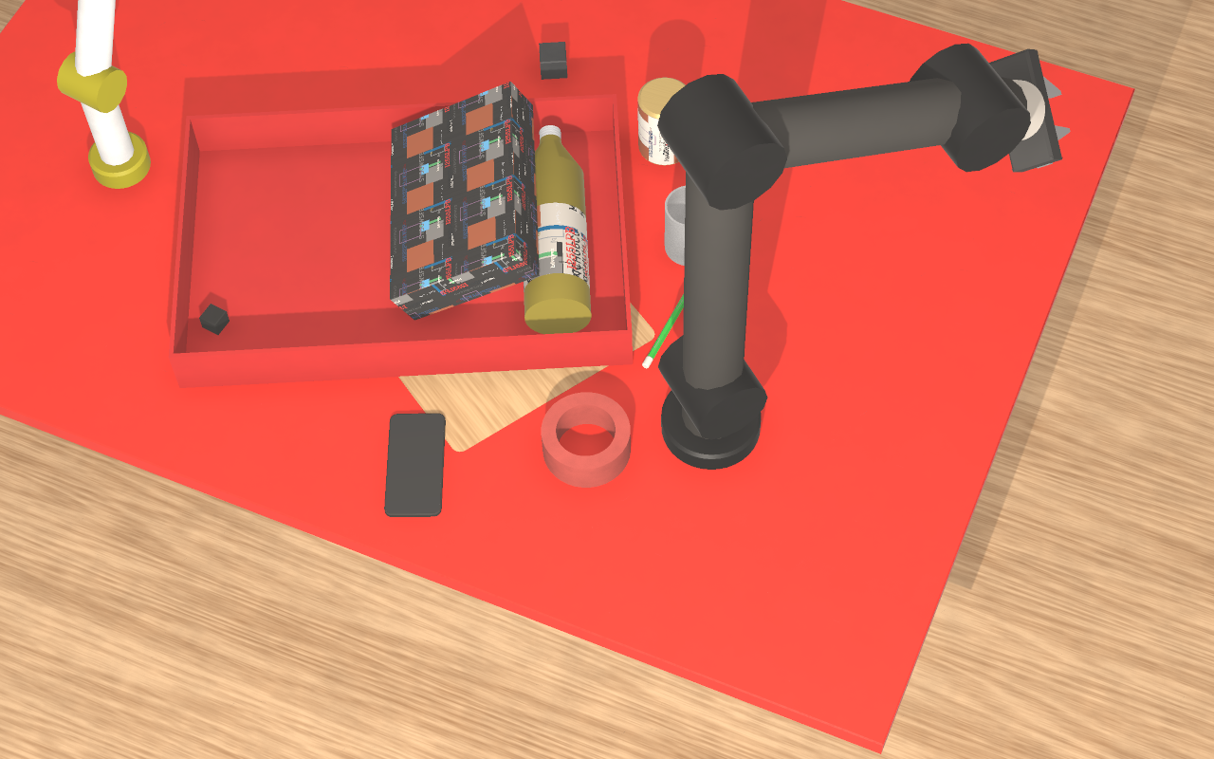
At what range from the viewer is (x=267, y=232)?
9.555 feet

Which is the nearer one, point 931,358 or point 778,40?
point 931,358

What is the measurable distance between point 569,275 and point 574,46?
0.48 metres

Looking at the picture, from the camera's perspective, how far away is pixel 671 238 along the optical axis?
9.309ft

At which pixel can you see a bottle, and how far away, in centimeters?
(559,242), 278.6 centimeters

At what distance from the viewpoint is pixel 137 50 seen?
3097 millimetres

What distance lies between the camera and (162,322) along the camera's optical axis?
111.85 inches

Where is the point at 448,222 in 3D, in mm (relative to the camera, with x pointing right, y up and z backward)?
(-211, 209, -2797)

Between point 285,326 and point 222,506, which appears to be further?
point 222,506

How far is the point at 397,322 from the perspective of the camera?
2.83 metres

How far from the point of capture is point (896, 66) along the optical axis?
10.006 ft

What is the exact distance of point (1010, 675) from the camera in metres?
3.21

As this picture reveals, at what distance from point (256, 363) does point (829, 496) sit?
761 mm

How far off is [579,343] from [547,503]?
0.709 ft

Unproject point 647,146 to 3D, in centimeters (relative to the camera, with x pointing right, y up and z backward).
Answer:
(5.6, 32.5, -293.8)

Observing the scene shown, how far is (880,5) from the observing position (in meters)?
3.93

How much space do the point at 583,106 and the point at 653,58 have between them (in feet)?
0.59

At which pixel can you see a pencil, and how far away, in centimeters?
[664, 333], 280.3 centimeters

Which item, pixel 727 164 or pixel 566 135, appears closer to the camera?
pixel 727 164
